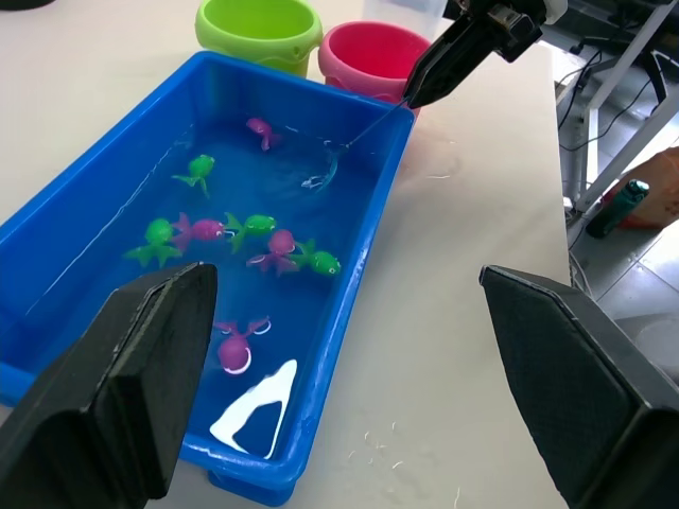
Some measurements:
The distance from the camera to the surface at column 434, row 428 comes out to 25.0 cm.
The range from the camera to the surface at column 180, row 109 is 33.8 cm.
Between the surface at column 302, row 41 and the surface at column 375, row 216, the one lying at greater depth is the surface at column 302, row 41.
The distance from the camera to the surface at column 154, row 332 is 6.3 cm.
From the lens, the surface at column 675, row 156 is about 116.3 cm away.
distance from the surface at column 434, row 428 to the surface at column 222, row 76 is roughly 31.9 cm
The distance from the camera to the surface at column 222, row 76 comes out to 35.4 cm.
